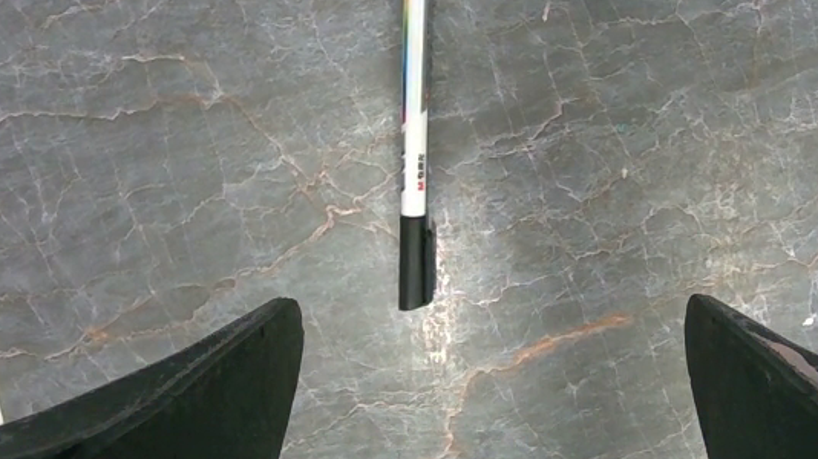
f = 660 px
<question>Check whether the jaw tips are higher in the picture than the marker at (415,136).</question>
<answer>No.</answer>
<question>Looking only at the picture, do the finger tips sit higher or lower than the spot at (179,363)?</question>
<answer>The finger tips are higher in the picture.</answer>
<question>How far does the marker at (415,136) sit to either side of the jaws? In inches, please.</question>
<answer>Should be 1.2in left.</answer>
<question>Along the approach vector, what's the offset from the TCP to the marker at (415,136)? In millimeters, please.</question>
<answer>Roughly 117mm ahead of the tips.</answer>
